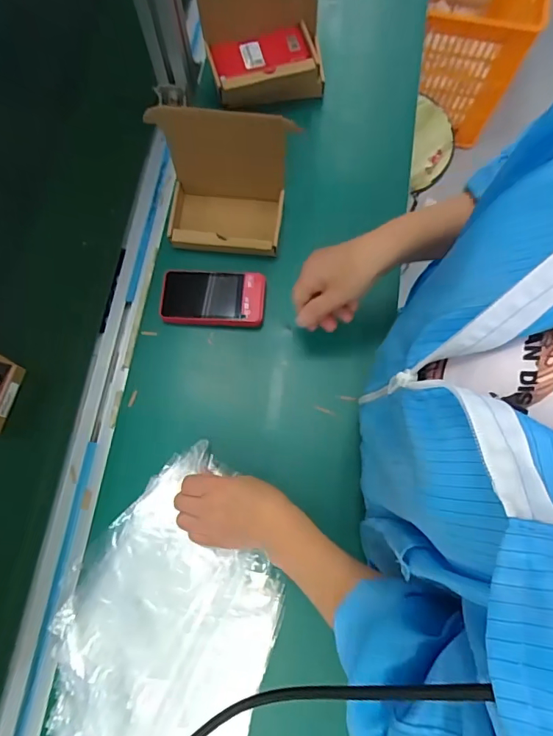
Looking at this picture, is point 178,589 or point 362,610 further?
point 178,589

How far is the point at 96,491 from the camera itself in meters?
0.490

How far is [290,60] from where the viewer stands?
1.941 ft

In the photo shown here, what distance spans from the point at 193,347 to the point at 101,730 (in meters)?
0.390

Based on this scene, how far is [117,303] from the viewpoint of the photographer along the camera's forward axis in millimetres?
563

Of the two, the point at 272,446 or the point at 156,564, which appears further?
the point at 272,446

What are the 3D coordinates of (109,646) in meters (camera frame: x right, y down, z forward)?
(-0.166, 0.277, 0.449)

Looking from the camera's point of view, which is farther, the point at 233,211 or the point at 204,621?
the point at 233,211

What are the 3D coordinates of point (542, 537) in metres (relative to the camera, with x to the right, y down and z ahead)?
(0.086, 0.055, 0.147)

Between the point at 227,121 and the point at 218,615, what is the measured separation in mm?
509

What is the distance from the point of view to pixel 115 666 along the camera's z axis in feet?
1.456

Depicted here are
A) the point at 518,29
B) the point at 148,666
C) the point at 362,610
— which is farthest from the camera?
the point at 518,29

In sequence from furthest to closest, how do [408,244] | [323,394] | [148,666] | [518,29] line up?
[518,29]
[323,394]
[148,666]
[408,244]

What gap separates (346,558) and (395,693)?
0.671 feet

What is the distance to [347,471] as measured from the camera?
0.507 metres

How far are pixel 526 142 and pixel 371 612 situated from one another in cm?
31.5

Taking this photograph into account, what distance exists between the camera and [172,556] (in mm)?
469

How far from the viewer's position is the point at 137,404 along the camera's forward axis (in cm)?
52.3

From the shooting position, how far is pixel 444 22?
135.3 cm

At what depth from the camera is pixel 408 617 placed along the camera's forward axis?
0.965 feet

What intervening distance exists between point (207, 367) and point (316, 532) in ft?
0.752

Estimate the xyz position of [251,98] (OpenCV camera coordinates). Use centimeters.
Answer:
(-3.3, -36.4, 61.0)

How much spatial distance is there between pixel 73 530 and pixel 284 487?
8.94 inches
